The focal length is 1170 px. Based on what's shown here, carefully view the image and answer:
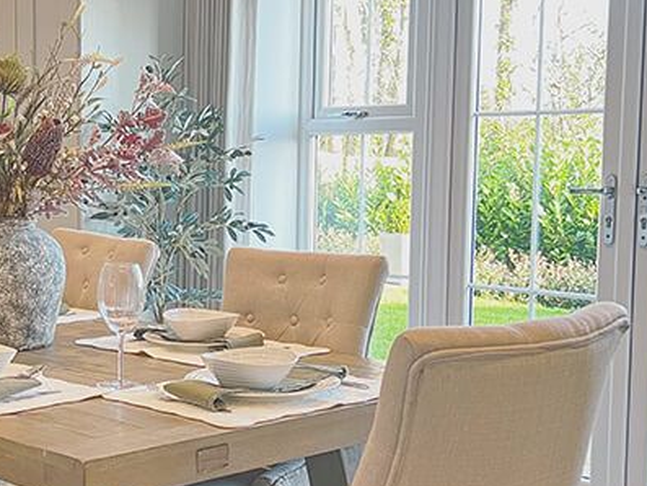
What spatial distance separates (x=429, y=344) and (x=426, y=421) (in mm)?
100

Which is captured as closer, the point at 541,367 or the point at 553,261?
the point at 541,367

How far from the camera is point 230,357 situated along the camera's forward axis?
2125 mm

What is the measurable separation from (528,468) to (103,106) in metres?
3.45

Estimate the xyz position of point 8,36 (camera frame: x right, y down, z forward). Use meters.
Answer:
(-1.35, -0.89, 4.92)

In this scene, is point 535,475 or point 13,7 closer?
point 535,475

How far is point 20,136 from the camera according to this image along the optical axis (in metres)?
2.40

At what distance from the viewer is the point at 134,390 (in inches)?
83.8

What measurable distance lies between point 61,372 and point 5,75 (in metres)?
0.62

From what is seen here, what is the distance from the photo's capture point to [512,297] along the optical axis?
4.30 metres

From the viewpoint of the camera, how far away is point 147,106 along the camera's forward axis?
2.44 meters

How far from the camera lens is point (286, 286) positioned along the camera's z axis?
2966 mm

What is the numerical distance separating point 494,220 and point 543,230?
21 centimetres

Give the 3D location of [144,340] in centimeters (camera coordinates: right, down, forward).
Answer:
(-41, 22, 266)

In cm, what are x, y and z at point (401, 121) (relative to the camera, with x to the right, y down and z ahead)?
(29, -46, 458)

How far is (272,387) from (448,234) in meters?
2.46

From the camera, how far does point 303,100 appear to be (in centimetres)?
494

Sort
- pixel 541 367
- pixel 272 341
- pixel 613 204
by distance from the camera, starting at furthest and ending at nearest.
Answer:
pixel 613 204, pixel 272 341, pixel 541 367

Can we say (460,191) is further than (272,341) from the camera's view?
Yes

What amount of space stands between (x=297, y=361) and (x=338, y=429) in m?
0.36

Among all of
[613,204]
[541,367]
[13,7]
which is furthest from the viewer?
[13,7]

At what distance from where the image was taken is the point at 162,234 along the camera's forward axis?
4.56 m

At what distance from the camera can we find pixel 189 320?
8.64 ft
